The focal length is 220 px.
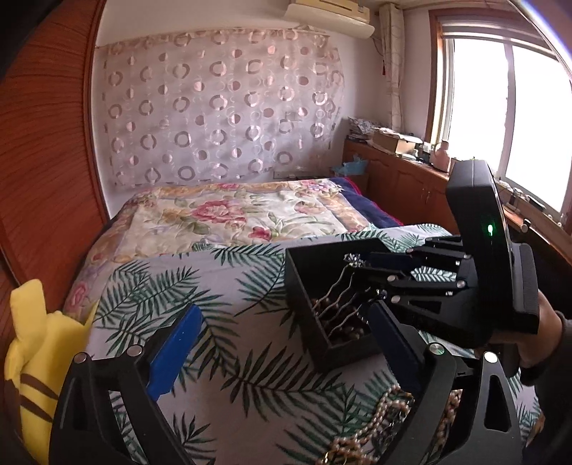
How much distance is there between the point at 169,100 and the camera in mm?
1392

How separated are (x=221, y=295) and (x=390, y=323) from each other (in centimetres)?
21.4

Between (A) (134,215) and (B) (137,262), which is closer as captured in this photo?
(B) (137,262)

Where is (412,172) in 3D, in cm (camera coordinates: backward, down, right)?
(-139.2, -53.3, 95.1)

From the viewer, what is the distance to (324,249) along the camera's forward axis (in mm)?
259

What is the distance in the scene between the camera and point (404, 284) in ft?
0.524

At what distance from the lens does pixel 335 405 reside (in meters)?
0.154

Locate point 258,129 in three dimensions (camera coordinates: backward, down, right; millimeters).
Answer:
(-1808, -1040, -249)

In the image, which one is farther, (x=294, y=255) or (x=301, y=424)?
(x=294, y=255)

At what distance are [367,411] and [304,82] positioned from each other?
7.297ft

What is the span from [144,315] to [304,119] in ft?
6.878

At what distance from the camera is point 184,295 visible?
25.2 centimetres

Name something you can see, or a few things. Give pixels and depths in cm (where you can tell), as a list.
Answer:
- wooden wardrobe (42, 143)
- yellow plush toy (39, 343)
- black jewelry box (315, 283): 27.3 cm
- wooden cabinet (400, 175): 150.9 cm
- floral quilt (232, 211): 107.6 cm

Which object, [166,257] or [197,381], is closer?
[197,381]

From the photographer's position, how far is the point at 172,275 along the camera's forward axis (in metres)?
0.277

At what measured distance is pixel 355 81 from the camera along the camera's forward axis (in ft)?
5.685

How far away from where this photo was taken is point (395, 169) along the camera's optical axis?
154.2 centimetres

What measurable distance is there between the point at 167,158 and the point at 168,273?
1845mm
